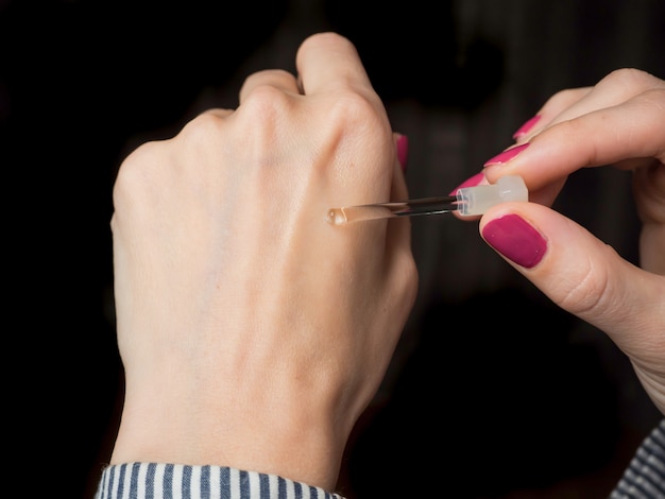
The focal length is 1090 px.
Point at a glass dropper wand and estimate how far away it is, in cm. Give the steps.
Position in the image: (437, 205)
Endpoints: (326, 220), (526, 190)
Apparent span = √((526 − 326)² + (220 − 190)²) = 202 px
True span ≈ 5.2 cm
Depth = focal length × true span ÷ apparent span = 1090 × 5.2 ÷ 202 = 28.1 cm
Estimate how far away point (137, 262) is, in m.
0.297
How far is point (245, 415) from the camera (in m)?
0.272
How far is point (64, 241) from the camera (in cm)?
35.5
